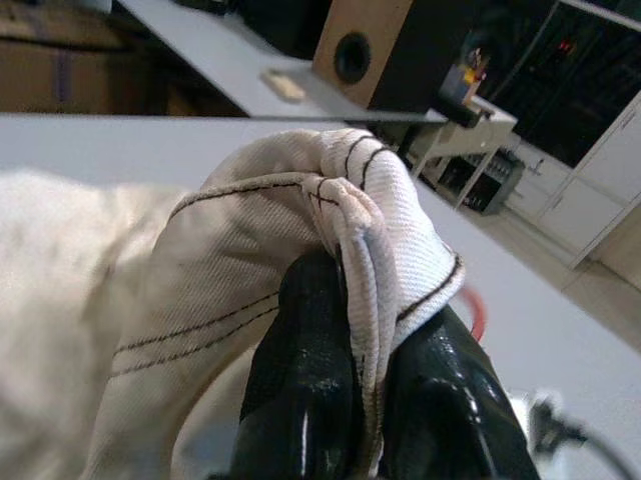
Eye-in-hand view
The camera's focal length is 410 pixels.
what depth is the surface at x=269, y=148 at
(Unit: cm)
10.1 cm
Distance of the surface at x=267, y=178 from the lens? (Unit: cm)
9.5 cm
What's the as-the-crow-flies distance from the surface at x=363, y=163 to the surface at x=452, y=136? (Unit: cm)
124.3 cm
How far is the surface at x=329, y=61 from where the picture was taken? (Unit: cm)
95.6 cm
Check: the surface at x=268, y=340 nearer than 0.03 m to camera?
no
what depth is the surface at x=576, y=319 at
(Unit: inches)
21.9 in
